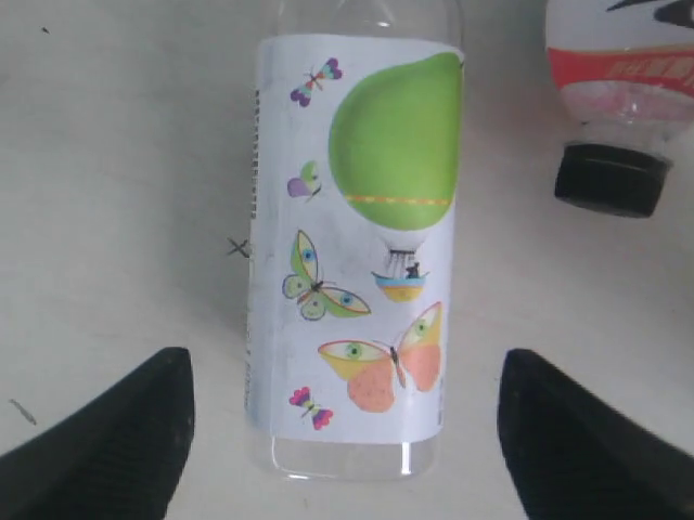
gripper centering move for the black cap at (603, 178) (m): 0.076 to the right; 0.034 up
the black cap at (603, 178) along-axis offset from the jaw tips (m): 0.056
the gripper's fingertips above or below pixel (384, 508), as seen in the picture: above
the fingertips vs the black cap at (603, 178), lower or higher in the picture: lower
